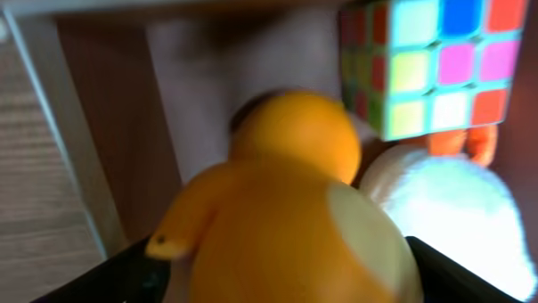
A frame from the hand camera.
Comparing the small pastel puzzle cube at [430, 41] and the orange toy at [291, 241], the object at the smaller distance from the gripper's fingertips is the orange toy.
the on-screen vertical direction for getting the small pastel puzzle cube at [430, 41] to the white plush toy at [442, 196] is down
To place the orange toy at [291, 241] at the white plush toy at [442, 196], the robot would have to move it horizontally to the right in the image.
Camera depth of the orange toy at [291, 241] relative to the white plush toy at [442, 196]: closer.
